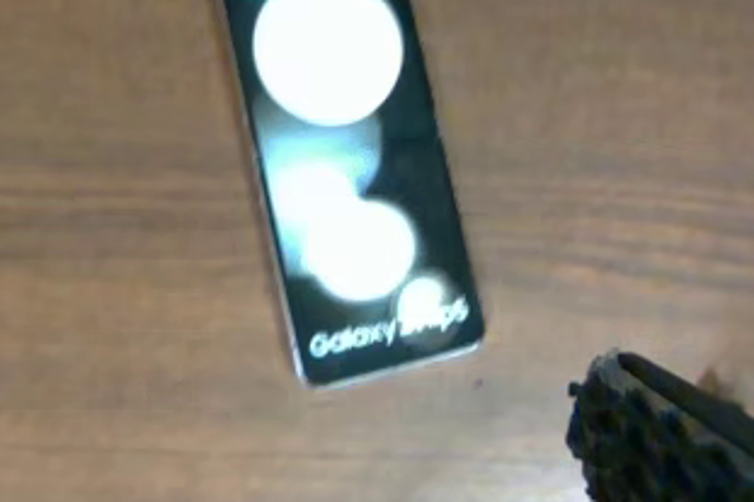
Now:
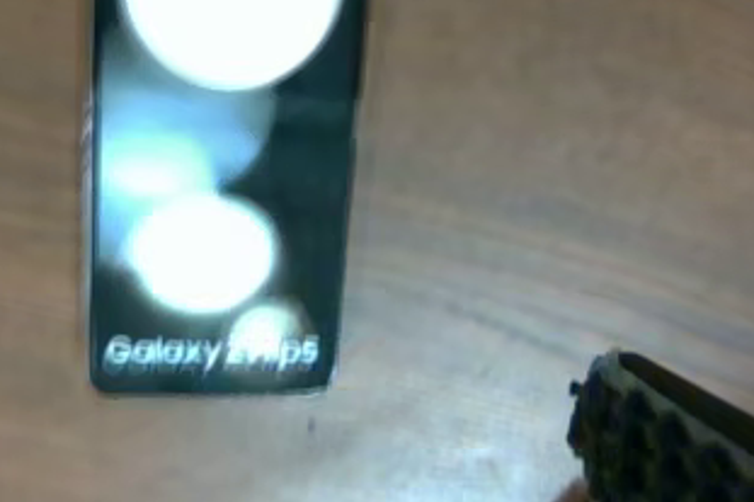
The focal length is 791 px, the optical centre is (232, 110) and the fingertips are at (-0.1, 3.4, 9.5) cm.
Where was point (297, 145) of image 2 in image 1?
[404, 150]
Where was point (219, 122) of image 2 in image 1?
[347, 146]
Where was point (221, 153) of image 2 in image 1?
[355, 168]
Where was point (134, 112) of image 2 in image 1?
[286, 153]
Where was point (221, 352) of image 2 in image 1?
[396, 328]
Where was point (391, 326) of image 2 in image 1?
[514, 279]
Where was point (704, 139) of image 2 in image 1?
[674, 86]
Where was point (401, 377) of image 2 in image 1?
[534, 322]
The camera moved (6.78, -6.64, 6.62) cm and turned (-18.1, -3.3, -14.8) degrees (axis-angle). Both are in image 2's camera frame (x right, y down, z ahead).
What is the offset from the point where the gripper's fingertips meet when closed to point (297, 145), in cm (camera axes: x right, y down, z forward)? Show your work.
In image 1: (404, 150)
Lens distortion: small
Corrected for the turn = (404, 150) rotated by (18.1, 3.3, 14.8) degrees = (474, -52)
Disparity in y = -52 - 145 = -197 px
Pixels from centre = -52 - 110 = -162 px
Depth = (focal length * move down - pixels from centre * move ahead) / disparity = (791 * (-6.64) - (-162) * 6.62) / (-197) = (-5252.24 - (-1072.44)) / (-197) = -4179.8 / (-197) = 21.2 cm
Right of the camera = (x - centre x) * depth / focal length = (297 - 232) * 21.2 / 791 = 1.7 cm
Down from the camera = (y - centre y) * depth / focal length = (145 - 110) * 21.2 / 791 = 0.9 cm
From the fingertips = (right, down, depth) - fingertips = (1.7, 0.9, 21.2) - (-0.1, 3.4, 9.5) = (1.8, -2.5, 11.7) cm
Between the fingers? no
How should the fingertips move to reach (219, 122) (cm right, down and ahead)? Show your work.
In image 1: (347, 146)
Lens distortion: small
Corrected for the turn = (347, 146) rotated by (18.1, 3.3, 14.8) degrees = (418, -71)
Disparity in x = 418 - 219 = 199 px
Pixels from centre = 418 - 232 = 186 px
Depth = (focal length * move right - pixels from centre * move ahead) / disparity = (791 * 6.78 - 186 * 6.62) / 199 = (5362.98 - 1231.32) / 199 = 4131.66 / 199 = 20.8 cm
Right of the camera = (x - centre x) * depth / focal length = (219 - 232) * 20.8 / 791 = -0.3 cm
Down from the camera = (y - centre y) * depth / focal length = (122 - 110) * 20.8 / 791 = 0.3 cm
From the fingertips = (right, down, depth) - fingertips = (-0.3, 0.3, 20.8) - (-0.1, 3.4, 9.5) = (-0.2, -3.1, 11.3) cm
Between the fingers? no
